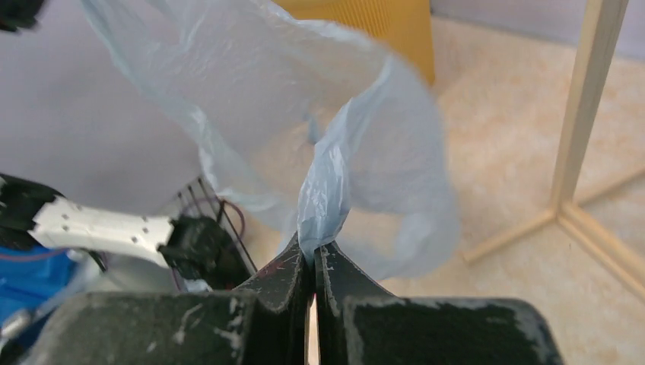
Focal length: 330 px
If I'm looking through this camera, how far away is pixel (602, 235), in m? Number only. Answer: 0.367
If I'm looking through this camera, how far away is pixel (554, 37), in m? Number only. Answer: 0.630
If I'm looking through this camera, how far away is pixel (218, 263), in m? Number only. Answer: 0.527
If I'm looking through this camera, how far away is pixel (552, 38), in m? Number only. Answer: 0.631
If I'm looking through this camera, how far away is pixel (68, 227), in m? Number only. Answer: 0.469
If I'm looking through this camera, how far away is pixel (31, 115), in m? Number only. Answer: 0.569
